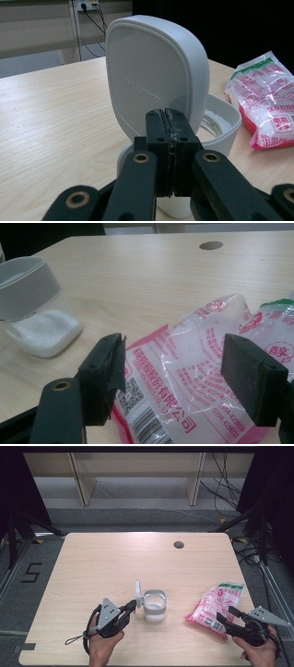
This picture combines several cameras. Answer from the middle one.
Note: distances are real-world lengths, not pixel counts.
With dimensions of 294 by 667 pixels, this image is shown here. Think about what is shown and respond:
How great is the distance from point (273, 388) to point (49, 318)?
0.239 metres

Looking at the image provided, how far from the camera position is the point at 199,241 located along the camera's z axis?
1.503 feet

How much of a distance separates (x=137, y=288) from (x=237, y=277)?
0.167 m

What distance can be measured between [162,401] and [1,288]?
184mm

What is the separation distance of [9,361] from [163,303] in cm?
22.8

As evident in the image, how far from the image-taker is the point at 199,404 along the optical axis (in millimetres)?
119

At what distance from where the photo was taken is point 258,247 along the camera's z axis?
1.234 feet

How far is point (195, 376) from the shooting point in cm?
14.1

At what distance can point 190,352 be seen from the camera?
0.516 ft

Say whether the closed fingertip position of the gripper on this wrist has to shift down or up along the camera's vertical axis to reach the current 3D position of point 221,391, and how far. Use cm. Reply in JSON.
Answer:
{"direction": "down", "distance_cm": 3.0}

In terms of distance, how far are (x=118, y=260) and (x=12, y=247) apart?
0.743 meters

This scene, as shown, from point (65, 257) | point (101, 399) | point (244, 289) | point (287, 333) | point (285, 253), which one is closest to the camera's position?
point (101, 399)

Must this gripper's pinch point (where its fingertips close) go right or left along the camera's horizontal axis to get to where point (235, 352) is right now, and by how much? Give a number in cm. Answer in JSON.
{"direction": "right", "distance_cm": 2.6}

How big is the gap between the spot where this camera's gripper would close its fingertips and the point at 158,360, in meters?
0.040

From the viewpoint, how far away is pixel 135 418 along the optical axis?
0.134 m

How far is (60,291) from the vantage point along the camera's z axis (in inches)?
9.74

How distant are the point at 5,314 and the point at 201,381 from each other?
0.684ft

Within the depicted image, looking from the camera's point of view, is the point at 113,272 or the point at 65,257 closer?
the point at 113,272

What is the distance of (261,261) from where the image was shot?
336mm

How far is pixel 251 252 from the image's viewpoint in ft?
1.212

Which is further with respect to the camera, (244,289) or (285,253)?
(285,253)

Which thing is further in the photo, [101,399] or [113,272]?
[113,272]

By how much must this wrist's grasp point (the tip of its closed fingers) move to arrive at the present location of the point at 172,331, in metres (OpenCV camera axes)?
(0.008, -0.008, 0.054)

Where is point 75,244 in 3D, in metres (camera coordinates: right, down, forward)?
(-0.226, -0.279, 0.633)

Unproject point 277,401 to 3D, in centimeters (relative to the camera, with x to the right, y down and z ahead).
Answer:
(4.6, 2.4, 6.7)

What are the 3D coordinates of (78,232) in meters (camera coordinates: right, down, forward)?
(-0.422, -0.623, 1.245)

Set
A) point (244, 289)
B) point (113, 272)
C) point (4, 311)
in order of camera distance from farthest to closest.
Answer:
1. point (113, 272)
2. point (244, 289)
3. point (4, 311)
